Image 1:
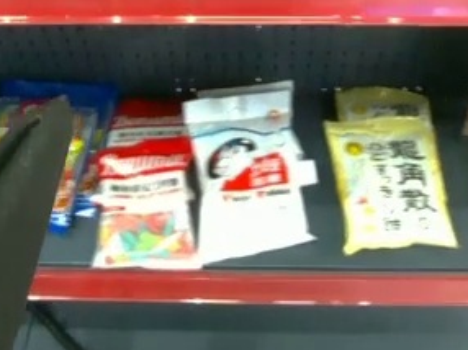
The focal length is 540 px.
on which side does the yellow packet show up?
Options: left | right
right
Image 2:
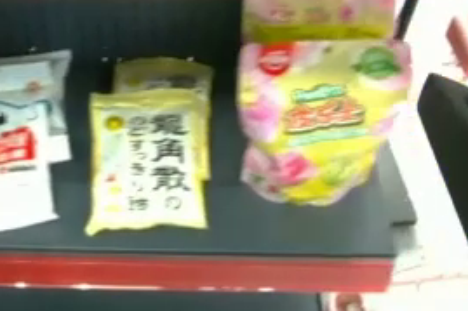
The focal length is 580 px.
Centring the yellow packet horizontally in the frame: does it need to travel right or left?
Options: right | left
right
